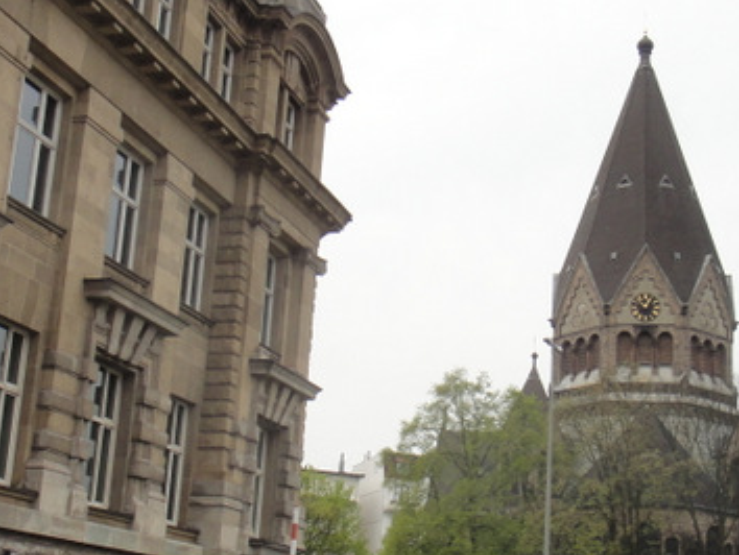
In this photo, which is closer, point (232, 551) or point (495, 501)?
point (232, 551)

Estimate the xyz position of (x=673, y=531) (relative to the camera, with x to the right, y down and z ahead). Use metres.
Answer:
(17.45, 14.55, 63.71)

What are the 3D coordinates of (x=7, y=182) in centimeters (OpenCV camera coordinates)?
(-584, -149, 1901)

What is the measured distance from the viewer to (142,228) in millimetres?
23274

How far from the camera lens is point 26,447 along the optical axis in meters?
19.3

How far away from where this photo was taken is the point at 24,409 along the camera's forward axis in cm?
1943

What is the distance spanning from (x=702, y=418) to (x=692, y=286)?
455 inches

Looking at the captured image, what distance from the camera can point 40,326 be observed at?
19751 mm

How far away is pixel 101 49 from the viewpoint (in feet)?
71.7

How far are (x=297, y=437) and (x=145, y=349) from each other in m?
6.38

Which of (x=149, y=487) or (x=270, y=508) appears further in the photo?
(x=270, y=508)

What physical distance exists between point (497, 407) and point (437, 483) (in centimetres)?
487

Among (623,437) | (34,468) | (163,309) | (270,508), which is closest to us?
(34,468)

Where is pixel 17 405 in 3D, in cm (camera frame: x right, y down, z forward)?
(-589, 218, 1935)

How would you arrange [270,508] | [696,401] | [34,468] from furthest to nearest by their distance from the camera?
[696,401], [270,508], [34,468]

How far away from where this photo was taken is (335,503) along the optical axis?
73039 mm

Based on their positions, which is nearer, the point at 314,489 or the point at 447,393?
the point at 447,393

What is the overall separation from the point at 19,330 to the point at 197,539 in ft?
22.3

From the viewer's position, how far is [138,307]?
21.4m

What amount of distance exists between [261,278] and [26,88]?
768cm

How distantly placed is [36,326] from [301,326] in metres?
9.84

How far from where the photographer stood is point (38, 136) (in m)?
20.8

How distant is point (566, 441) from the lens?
180 feet
